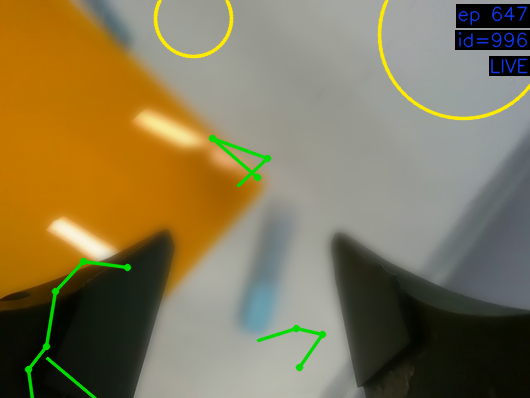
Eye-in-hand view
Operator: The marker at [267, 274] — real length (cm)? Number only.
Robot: 12.1
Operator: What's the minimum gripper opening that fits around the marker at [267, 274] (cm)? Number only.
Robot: 2.6
